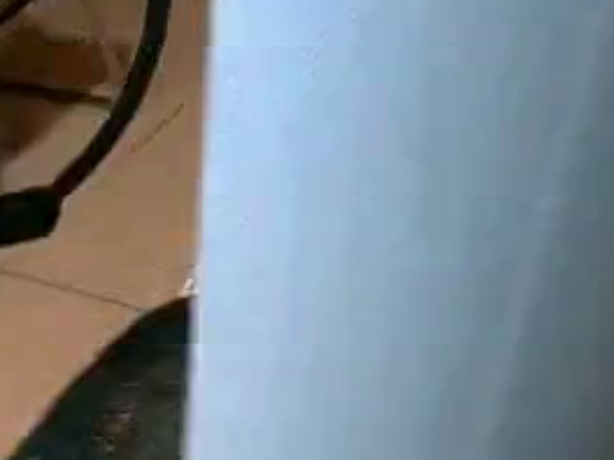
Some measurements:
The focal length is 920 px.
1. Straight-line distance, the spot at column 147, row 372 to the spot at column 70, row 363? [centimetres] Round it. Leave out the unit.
130
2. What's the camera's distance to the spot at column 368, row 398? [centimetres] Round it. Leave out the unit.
5
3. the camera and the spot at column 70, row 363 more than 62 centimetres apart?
Yes
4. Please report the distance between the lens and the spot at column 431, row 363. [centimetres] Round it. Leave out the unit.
5
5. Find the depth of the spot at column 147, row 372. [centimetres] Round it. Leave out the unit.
8
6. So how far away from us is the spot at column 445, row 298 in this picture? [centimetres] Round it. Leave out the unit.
5
